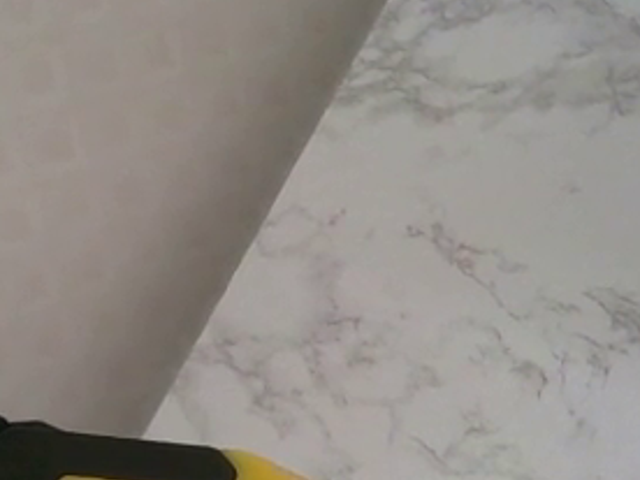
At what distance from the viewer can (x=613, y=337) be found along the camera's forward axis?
482 millimetres

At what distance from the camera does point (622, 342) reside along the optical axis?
1.569 feet

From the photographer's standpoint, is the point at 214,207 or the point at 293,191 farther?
the point at 214,207

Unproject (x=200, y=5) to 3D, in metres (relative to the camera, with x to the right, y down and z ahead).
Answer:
(-0.092, -0.176, 0.713)

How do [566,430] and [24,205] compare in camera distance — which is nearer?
[566,430]

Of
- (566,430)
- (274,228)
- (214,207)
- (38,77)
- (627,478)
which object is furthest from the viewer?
(214,207)

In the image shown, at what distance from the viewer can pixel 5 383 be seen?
672 millimetres

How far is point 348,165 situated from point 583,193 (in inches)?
7.53

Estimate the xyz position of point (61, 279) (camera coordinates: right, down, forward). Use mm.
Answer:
(-198, 29, 685)

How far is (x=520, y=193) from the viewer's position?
0.565m

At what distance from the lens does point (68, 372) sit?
27.79 inches

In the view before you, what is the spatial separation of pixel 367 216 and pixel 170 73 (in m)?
0.195

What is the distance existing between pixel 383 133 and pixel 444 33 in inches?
3.16

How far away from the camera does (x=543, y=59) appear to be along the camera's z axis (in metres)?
0.605

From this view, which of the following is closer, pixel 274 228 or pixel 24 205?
pixel 24 205

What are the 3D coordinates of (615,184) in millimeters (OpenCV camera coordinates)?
(158, -28, 526)

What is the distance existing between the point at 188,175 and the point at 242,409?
207 millimetres

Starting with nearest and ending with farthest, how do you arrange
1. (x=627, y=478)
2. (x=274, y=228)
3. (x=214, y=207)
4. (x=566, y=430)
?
(x=627, y=478), (x=566, y=430), (x=274, y=228), (x=214, y=207)

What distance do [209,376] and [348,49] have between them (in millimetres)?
316

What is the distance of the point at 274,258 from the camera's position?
68.7 cm

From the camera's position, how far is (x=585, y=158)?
548mm

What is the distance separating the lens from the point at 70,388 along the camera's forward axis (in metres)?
0.711

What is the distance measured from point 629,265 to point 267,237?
286mm
